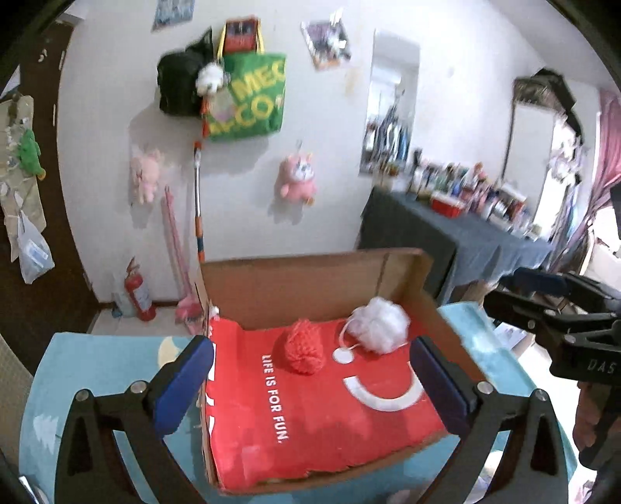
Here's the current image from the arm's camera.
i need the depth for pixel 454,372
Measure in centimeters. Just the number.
7.2

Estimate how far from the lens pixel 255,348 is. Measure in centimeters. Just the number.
35.4

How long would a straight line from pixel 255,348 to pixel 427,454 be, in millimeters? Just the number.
303

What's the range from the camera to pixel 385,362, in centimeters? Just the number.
34.8

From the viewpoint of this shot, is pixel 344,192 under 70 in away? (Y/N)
Y

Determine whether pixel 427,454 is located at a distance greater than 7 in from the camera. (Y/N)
Y

